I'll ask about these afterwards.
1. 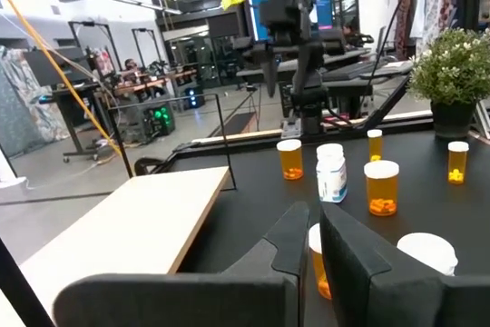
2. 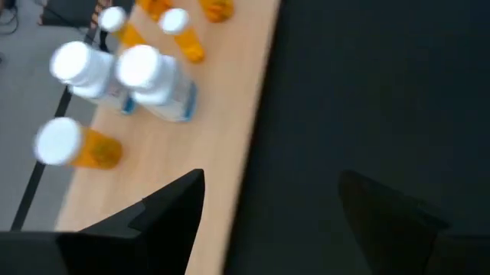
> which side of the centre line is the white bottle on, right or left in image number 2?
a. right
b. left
b.
